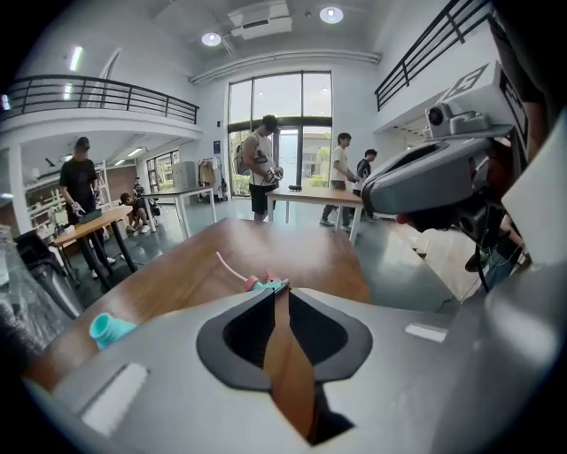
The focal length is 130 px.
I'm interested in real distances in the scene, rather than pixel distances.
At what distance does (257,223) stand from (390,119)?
3.536m

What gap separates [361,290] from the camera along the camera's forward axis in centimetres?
25.8

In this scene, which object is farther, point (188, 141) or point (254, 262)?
point (188, 141)

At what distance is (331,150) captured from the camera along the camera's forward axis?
339.0cm

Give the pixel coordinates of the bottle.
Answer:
(110, 328)

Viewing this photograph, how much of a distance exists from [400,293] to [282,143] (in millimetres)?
4393

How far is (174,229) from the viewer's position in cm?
220.5

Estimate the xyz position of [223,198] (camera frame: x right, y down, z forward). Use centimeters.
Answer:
(-201.9, -86.9, 426.2)

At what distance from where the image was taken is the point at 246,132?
378.2cm

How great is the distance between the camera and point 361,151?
3.104 metres

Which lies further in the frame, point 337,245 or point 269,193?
point 269,193

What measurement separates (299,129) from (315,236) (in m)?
4.156

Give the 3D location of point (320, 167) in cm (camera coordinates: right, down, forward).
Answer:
(111.1, -171.9, 379.9)

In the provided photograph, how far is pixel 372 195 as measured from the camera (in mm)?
80

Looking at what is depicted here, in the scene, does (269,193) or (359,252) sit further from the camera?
(359,252)

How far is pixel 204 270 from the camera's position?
0.306m

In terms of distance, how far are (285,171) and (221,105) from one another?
3.131 meters

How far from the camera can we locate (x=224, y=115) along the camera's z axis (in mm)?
3404
